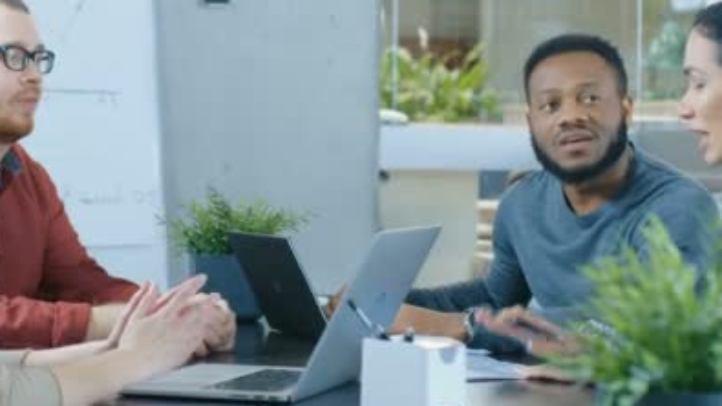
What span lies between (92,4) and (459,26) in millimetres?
2646

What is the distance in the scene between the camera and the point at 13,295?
2840 millimetres

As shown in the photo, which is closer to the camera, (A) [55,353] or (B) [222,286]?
(A) [55,353]

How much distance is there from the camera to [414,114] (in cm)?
600

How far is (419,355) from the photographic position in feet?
6.07

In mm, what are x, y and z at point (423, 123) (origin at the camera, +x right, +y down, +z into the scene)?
(248, -318, 5961)

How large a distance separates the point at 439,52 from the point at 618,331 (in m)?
5.40

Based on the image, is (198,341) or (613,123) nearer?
(198,341)

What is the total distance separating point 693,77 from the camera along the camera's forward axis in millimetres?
2428

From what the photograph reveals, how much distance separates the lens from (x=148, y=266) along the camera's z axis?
4348mm

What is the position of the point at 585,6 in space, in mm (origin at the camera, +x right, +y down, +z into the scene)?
(980, -858, 6532)

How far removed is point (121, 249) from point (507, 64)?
276cm

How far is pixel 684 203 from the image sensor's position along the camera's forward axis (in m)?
2.83

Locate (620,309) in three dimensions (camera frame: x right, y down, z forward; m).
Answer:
(0.20, 0.08, 1.14)

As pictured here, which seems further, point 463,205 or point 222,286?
point 463,205

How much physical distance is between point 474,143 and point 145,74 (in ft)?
6.58

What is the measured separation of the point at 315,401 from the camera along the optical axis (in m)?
2.06

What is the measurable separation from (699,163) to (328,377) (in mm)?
3973

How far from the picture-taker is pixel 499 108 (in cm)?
640

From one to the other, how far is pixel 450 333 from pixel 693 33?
2.18 ft

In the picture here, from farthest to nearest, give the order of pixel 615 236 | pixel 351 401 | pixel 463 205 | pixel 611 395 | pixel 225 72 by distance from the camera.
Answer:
pixel 463 205 > pixel 225 72 > pixel 615 236 > pixel 351 401 > pixel 611 395

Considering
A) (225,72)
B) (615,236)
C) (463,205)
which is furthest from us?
(463,205)

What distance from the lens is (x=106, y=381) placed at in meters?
2.00
